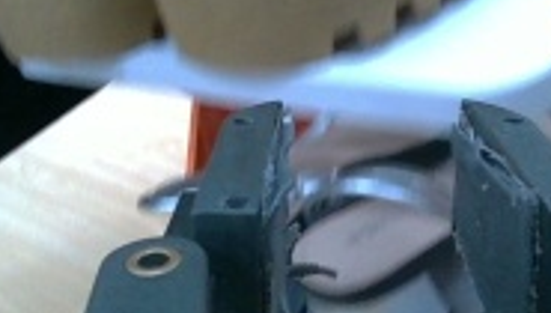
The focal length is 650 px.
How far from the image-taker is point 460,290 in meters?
0.30

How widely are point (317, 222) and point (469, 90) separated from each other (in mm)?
157

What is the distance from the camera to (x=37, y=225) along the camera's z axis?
49.2 cm

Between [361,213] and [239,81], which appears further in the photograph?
[361,213]

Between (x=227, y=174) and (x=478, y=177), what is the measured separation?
0.114ft

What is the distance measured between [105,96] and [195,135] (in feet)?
0.94

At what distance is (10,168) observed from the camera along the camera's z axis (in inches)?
22.90

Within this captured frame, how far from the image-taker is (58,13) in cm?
21.7

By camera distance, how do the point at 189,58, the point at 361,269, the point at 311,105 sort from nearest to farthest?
1. the point at 311,105
2. the point at 189,58
3. the point at 361,269

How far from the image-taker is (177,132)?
535mm

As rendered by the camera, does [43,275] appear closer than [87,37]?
No

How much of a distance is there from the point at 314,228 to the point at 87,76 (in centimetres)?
11.7

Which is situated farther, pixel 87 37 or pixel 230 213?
pixel 87 37

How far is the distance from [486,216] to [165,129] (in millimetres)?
474

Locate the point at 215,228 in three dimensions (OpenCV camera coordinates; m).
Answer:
(-0.007, 0.008, 0.075)

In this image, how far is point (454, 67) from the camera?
0.504ft

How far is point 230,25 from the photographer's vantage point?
17.8 centimetres

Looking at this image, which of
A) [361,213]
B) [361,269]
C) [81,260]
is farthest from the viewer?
[81,260]

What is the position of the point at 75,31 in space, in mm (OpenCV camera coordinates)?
(-67, -42, 219)

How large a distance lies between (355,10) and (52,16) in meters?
0.11

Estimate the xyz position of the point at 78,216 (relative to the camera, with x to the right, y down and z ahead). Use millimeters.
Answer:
(-142, 43, 483)

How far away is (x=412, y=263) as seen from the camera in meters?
0.26

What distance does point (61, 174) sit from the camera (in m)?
0.55
